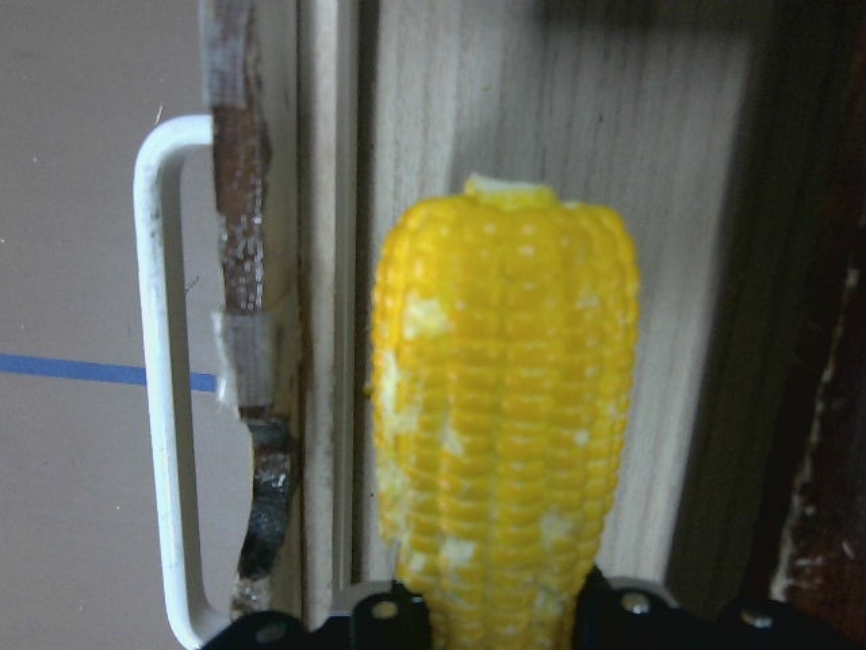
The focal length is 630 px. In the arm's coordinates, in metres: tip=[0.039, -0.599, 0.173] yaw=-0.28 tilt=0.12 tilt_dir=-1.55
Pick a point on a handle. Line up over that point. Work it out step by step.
Handle: pixel (194, 622)
Spot straight below the gripper: (485, 552)
Error right in the image ≈ -0.090 m
Error up in the image ≈ -0.044 m
Image right, in the arm's axes = (cos(yaw), sin(yaw)) = (cos(-0.28), sin(-0.28)) = (0.961, -0.276)
Image up, in the arm's axes = (-sin(yaw), cos(yaw)) = (0.276, 0.961)
Move = error right × image right + error up × image up = -0.090 × (0.961, -0.276) + (-0.044) × (0.276, 0.961) = (-0.099, -0.017) m
Target = tip + move = (0.039, -0.599) + (-0.099, -0.017) = (-0.060, -0.616) m
Distance to move = √((-0.099)² + (-0.017)²) = 0.100 m
Lined up before moving (within 0.02 m)? 0.100 ≥ 0.02, so no
